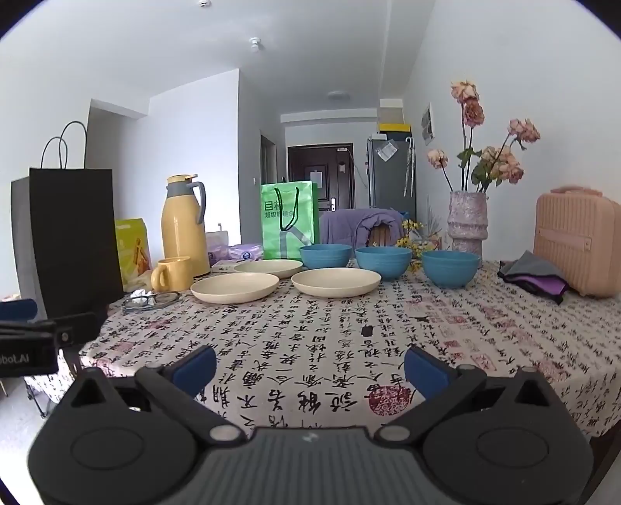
Prompt: how far apart the yellow thermos jug at 183,229 and the table at 349,338
Response: 0.63 m

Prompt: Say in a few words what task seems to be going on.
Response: Arranging or picking up tableware

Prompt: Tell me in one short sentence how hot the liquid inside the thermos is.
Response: The photo can't show the temperature of anything inside the thermos.

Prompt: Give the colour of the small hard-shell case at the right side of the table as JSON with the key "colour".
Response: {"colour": "pink"}

Prompt: Tell me: the entrance door at 320,175 or the spot at 215,345, which is nearer the camera?
Response: the spot at 215,345

